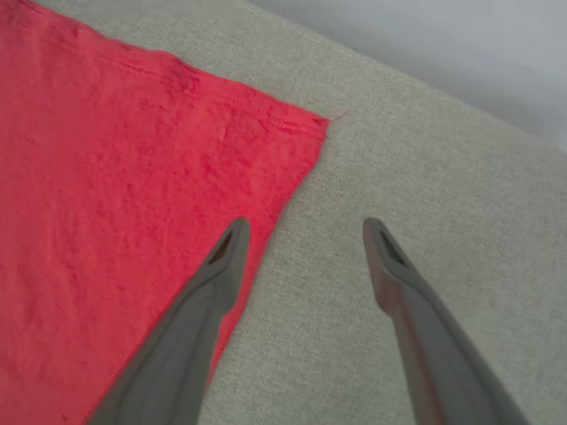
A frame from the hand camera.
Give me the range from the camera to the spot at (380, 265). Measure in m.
The depth is 0.087 meters.
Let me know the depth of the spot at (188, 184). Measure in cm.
The depth is 18.9 centimeters.
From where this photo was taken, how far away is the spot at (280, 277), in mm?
Close to 187 millimeters.
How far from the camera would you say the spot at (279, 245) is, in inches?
Estimated at 7.4 inches.
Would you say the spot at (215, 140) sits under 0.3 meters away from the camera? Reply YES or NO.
YES.
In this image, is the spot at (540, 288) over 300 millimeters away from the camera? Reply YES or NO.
NO.
